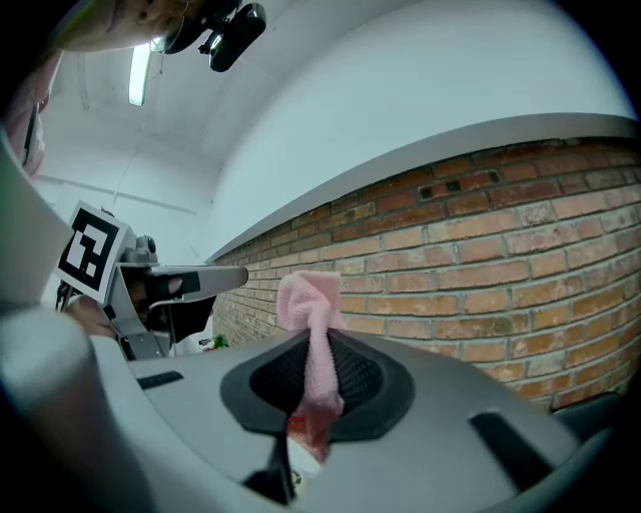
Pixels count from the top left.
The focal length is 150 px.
How do the surface at column 372, row 146 and the surface at column 266, row 237 compare, which is closer to the camera? surface at column 372, row 146
Estimate the distance that separates the surface at column 266, row 237 and the surface at column 372, row 146. Use cm. Roughly is fine. Just the number. 73
Is the surface at column 441, row 185 farther from the camera than the surface at column 311, row 158, or is it the other way around? surface at column 311, row 158
Let me know the depth of the surface at column 251, row 289. Use cm. Roughly is fine. Just the number. 92
I'd like to know which is nearer the camera: the surface at column 402, row 322 or the surface at column 223, row 301. surface at column 402, row 322
